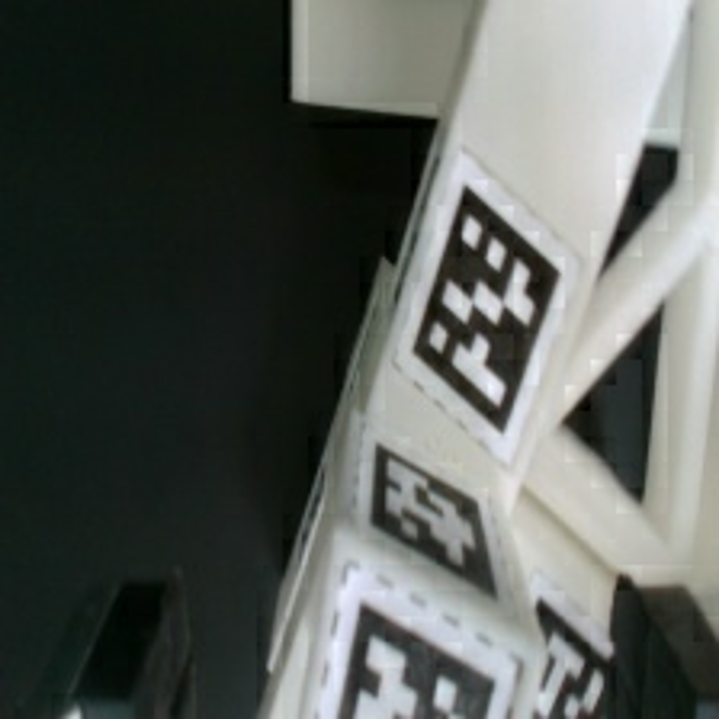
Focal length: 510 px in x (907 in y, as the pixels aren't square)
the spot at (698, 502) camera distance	0.106 metres.
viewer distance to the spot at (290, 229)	0.195 metres.
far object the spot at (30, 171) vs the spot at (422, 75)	The spot at (30, 171).
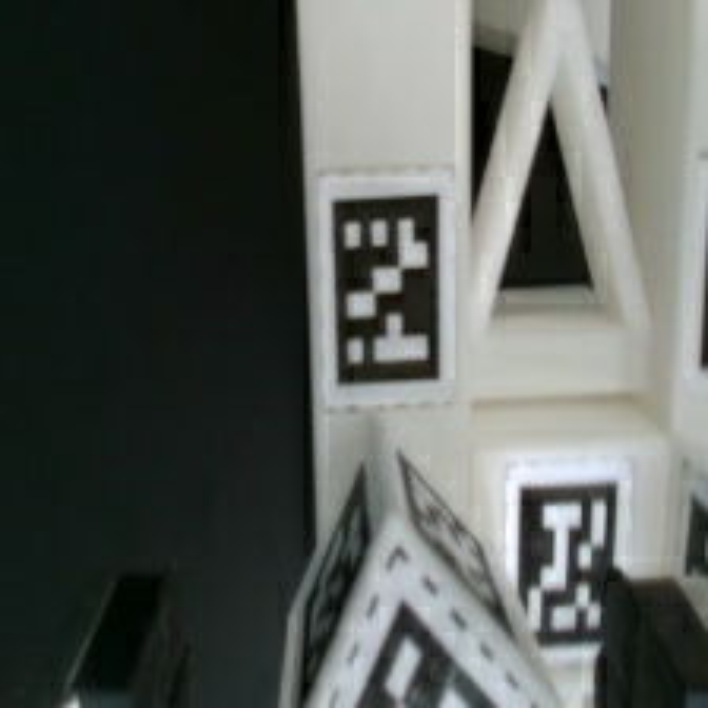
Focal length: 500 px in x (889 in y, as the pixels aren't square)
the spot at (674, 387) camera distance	0.093 metres.
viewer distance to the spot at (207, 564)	0.206 metres.
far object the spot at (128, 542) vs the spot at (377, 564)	The spot at (128, 542).
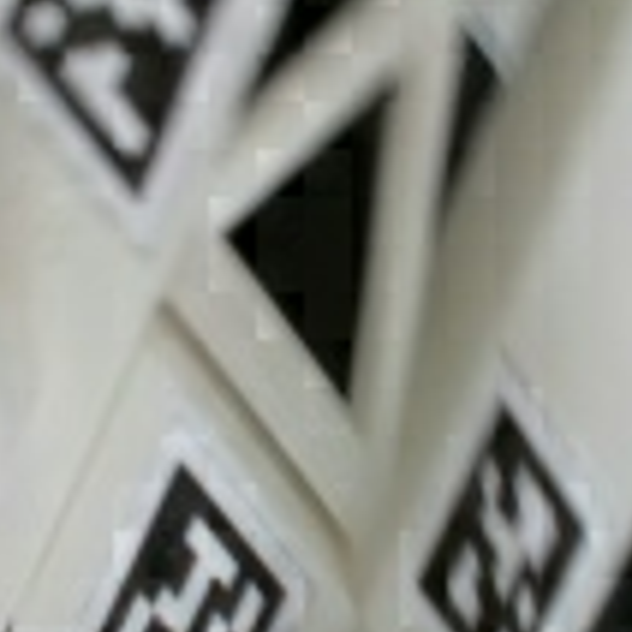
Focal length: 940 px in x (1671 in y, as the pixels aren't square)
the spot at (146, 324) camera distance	0.125 metres.
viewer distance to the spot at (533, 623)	0.143 metres.
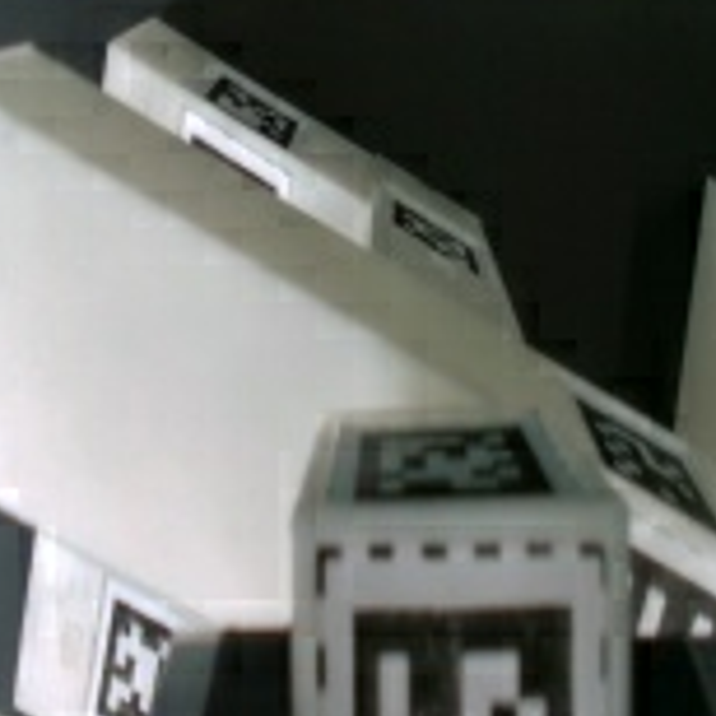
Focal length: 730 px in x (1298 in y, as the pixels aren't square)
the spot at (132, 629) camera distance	0.169 metres.
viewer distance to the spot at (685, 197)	0.187 metres.
